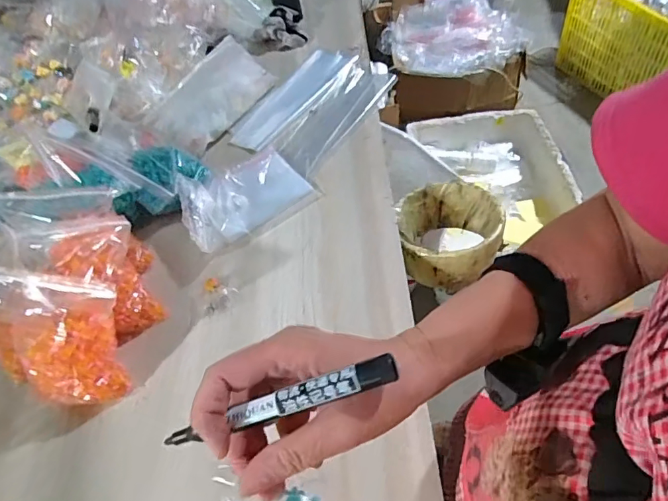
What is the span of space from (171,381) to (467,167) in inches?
44.02

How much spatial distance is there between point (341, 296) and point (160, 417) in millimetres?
278

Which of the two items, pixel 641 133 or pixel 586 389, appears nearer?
pixel 641 133

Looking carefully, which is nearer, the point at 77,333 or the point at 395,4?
the point at 77,333

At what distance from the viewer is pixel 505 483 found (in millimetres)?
340

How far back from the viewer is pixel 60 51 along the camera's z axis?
3.641 ft

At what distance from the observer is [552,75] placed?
1.850 metres

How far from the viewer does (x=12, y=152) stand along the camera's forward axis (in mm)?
783

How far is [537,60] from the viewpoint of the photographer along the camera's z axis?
2.009 m

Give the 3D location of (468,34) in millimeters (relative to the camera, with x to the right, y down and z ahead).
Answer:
(490, -787, 1686)

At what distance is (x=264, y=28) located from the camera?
0.987 metres

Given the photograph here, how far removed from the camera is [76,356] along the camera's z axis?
58.2 centimetres

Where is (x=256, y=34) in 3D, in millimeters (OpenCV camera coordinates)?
(-163, -457, 1010)

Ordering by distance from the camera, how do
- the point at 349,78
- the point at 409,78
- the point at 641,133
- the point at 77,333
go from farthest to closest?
the point at 409,78 > the point at 349,78 > the point at 77,333 > the point at 641,133

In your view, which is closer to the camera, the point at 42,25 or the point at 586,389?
the point at 586,389

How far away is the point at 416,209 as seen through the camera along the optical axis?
2.643 feet

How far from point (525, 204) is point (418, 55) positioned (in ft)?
2.247

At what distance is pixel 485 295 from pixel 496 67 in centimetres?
157.8

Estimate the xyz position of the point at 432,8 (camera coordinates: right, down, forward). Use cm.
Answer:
(37.9, -92.7, 178.3)

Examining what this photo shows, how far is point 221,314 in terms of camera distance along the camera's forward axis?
26.24 inches

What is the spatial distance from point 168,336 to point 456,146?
117.6 centimetres

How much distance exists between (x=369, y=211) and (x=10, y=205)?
47.9 centimetres

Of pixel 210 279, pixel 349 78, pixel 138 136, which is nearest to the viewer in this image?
pixel 210 279
